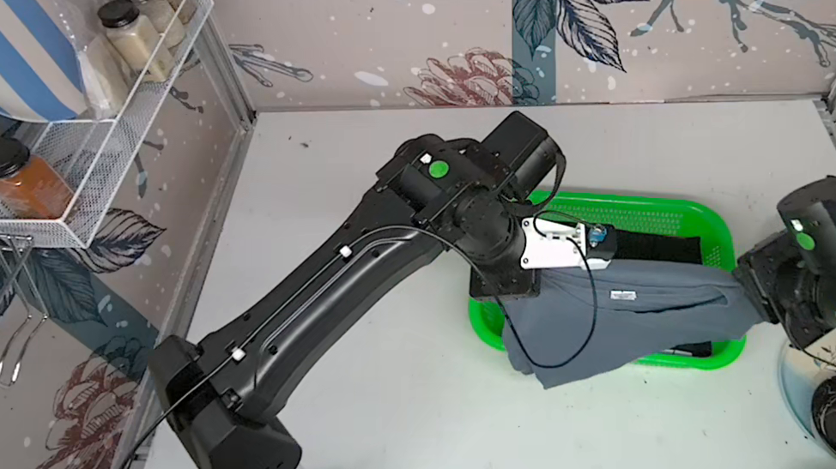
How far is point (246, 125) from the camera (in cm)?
126.5
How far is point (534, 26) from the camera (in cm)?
116.8
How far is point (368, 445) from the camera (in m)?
0.83
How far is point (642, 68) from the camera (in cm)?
124.2
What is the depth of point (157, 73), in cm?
81.4
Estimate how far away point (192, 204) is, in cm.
114.8
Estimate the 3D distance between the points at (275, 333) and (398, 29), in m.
0.81
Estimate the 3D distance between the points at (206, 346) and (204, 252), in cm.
72.6
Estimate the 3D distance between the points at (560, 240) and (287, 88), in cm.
83.7
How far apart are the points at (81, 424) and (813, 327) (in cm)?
89.3
